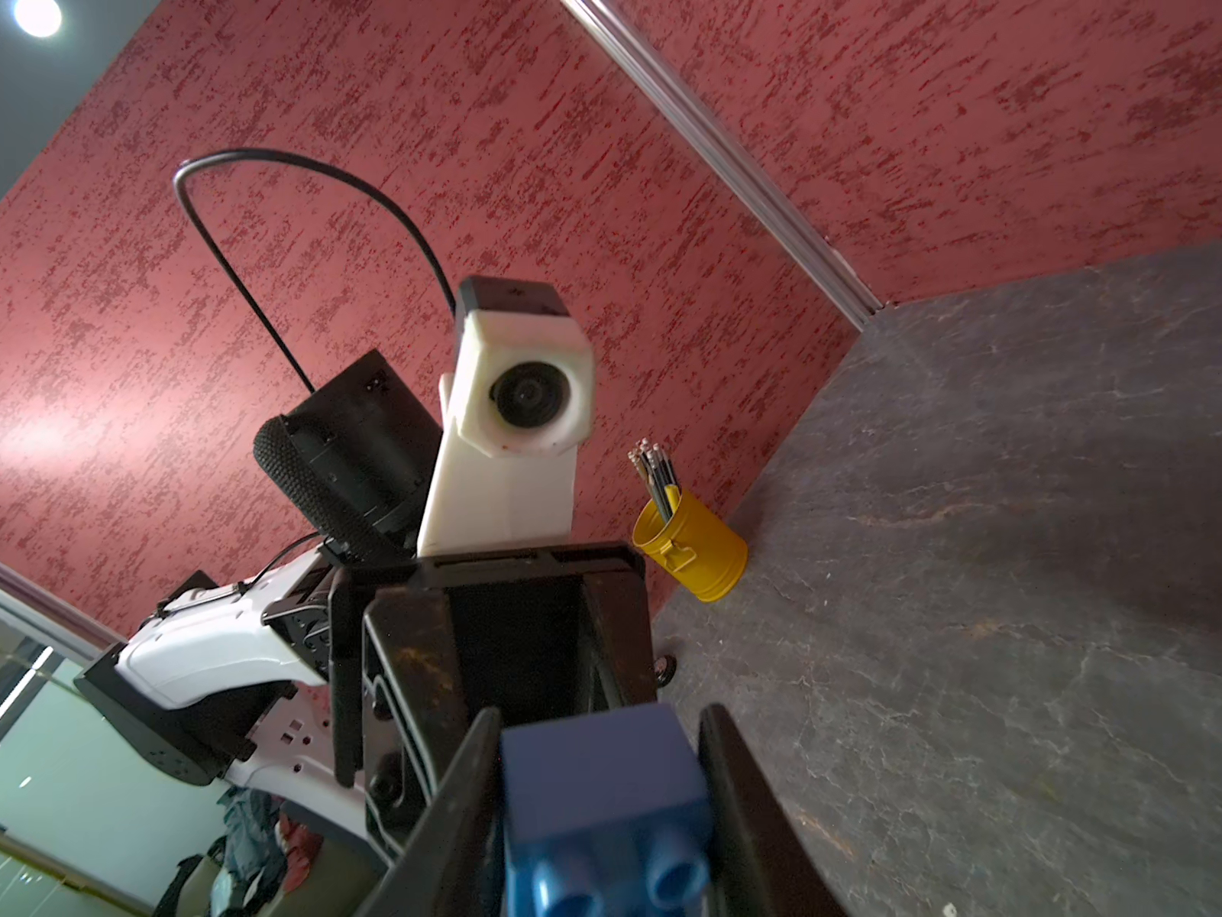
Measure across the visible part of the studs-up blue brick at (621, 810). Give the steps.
Actual span ≈ 2.9 cm
Edges: (504, 814), (709, 808)
Span in the image = √((709 - 504)² + (814 - 808)²) = 205 px
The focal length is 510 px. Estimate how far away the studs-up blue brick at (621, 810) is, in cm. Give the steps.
Depth = focal length × actual span / span in the image = 510 × 2.9 / 205 = 7.2 cm
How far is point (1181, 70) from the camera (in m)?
0.350
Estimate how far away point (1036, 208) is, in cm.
50.1
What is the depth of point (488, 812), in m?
0.071
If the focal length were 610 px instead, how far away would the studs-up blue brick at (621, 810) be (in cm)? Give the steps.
Depth = focal length × actual span / span in the image = 610 × 2.9 / 205 = 8.6 cm
